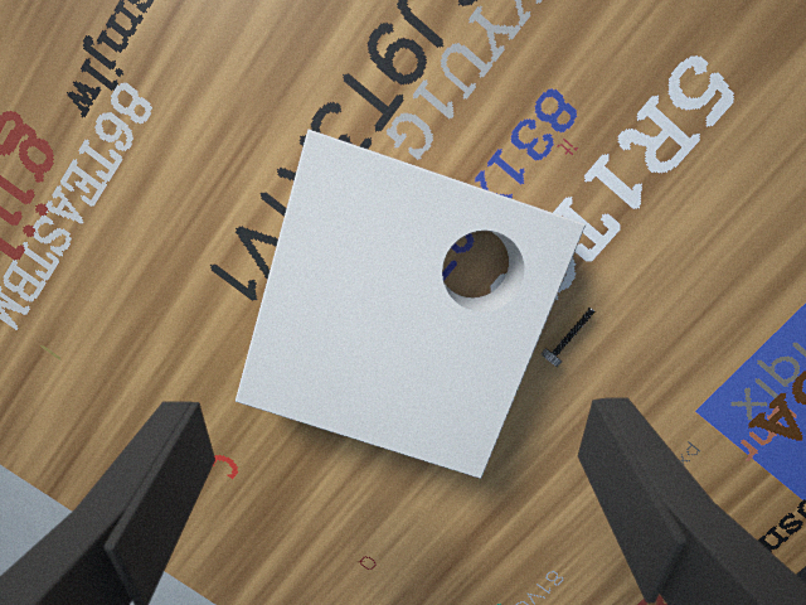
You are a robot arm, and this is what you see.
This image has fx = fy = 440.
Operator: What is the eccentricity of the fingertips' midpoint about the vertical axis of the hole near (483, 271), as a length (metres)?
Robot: 0.037 m
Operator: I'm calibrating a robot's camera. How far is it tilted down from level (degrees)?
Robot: 78 degrees
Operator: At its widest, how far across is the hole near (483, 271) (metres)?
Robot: 0.024 m
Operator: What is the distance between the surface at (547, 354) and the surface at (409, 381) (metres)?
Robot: 0.050 m
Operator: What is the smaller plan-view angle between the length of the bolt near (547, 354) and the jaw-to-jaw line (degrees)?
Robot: 53 degrees
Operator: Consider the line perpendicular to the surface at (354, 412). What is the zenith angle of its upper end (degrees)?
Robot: 0 degrees
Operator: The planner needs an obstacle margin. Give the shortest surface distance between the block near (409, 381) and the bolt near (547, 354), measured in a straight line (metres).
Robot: 0.009 m
